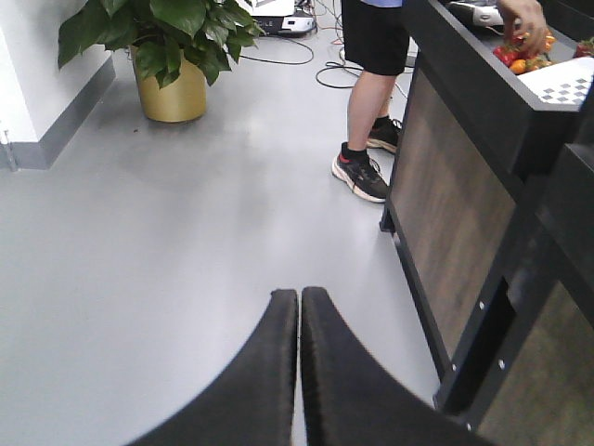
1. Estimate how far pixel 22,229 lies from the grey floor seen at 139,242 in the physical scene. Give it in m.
0.39
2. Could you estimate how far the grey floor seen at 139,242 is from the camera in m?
1.47
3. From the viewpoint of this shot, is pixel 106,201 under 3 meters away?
yep
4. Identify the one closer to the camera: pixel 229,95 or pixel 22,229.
pixel 22,229
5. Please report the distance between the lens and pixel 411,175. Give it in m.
1.30
